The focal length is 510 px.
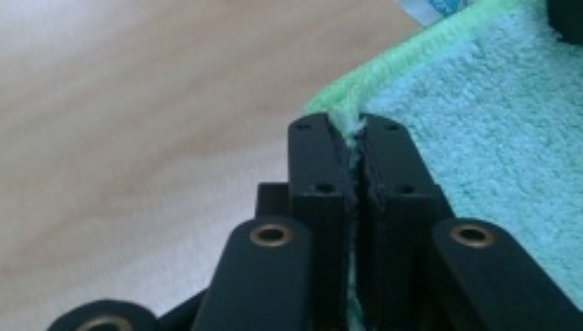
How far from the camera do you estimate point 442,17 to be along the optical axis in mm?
129

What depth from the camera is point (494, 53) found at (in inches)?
4.75

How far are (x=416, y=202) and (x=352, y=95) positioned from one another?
0.124 feet

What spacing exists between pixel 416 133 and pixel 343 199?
0.04 m

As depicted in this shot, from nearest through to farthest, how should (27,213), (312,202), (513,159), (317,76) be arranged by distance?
(312,202)
(513,159)
(27,213)
(317,76)

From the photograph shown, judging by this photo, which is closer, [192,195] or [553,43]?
[553,43]

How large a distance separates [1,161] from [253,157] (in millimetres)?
78

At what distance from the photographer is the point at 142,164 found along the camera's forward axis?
0.540ft

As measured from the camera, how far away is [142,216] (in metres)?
0.16

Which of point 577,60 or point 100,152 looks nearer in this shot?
point 577,60

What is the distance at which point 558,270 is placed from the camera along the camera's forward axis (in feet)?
0.40

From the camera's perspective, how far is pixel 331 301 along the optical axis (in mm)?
85

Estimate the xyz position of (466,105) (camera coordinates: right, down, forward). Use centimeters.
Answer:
(4.0, -1.4, 11.7)

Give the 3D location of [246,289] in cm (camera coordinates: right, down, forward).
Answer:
(-0.6, 1.6, 6.5)

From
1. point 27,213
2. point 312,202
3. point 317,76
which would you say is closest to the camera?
point 312,202

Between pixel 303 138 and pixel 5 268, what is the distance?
3.83 inches

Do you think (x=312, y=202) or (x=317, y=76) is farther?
(x=317, y=76)

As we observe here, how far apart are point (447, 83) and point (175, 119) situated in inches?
3.75

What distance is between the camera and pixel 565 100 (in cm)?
12.8

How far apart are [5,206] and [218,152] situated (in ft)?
0.21

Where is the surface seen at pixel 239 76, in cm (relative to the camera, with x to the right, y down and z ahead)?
(-1.9, -3.2, 18.7)

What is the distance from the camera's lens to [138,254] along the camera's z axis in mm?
150

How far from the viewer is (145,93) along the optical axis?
178 mm
